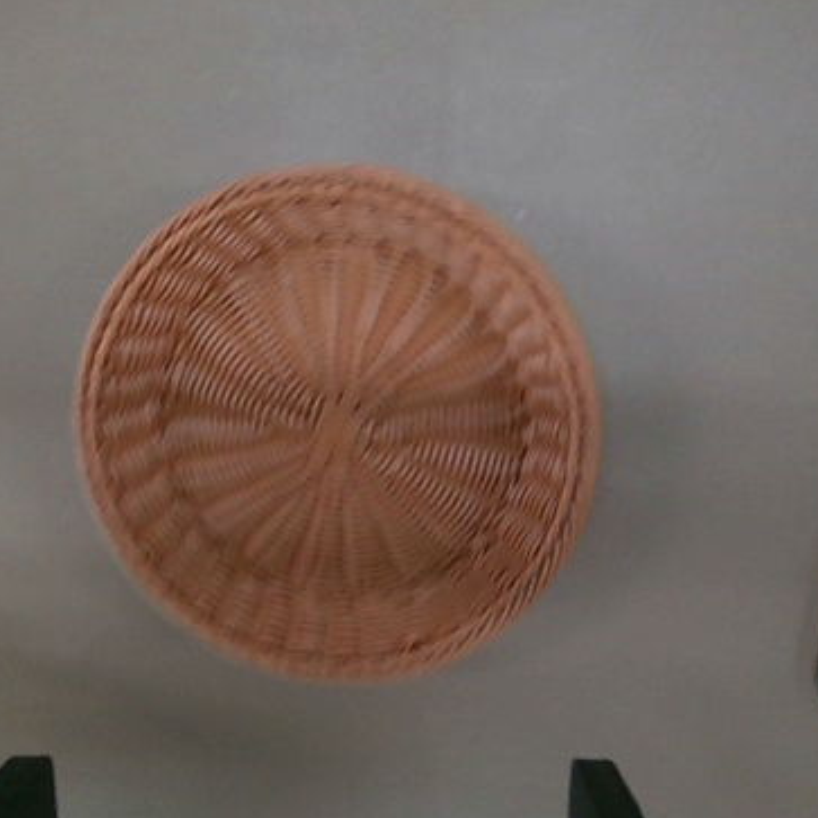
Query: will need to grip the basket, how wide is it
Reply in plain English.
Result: The physical width of the basket comes out to 289 millimetres.
